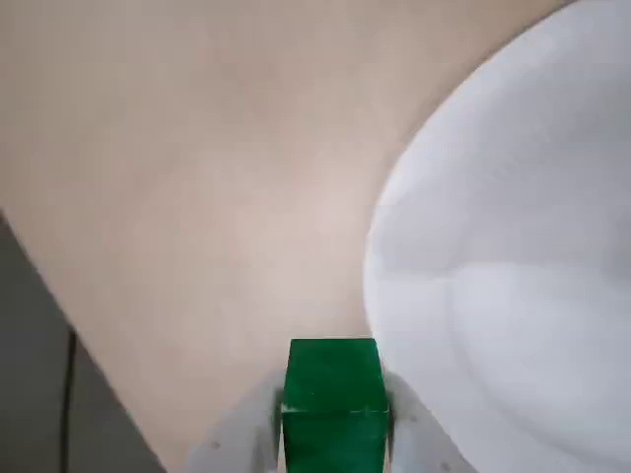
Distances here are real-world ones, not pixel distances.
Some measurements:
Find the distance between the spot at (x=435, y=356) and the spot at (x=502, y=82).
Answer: 9.3 centimeters
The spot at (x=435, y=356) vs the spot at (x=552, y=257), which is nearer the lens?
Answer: the spot at (x=552, y=257)
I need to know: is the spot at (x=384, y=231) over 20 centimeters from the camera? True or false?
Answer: false
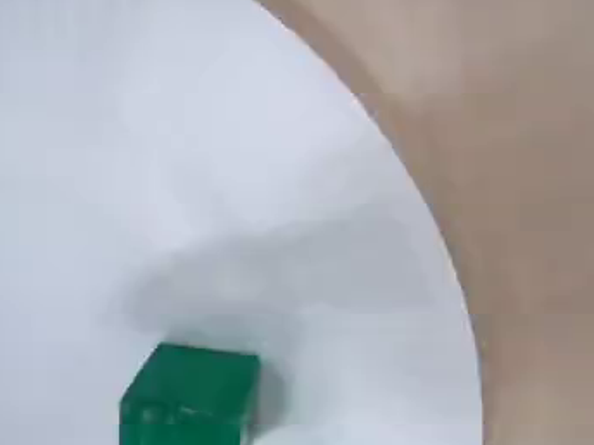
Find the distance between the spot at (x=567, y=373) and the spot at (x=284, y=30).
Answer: 7.8 centimeters
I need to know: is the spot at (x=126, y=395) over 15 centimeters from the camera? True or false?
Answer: false
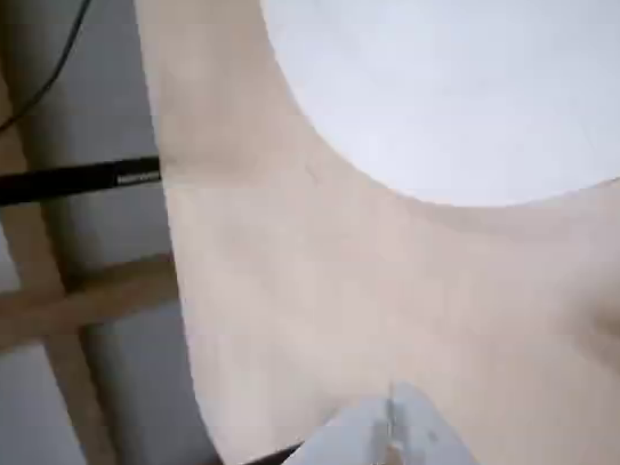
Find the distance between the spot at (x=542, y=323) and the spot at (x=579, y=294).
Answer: 1.2 centimeters
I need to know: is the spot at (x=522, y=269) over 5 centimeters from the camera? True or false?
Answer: true
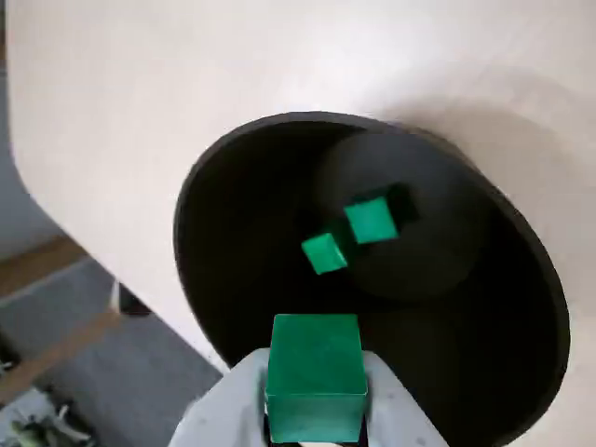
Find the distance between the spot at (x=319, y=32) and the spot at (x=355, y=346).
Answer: 15.1 centimeters
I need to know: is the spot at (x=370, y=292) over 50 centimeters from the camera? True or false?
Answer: false
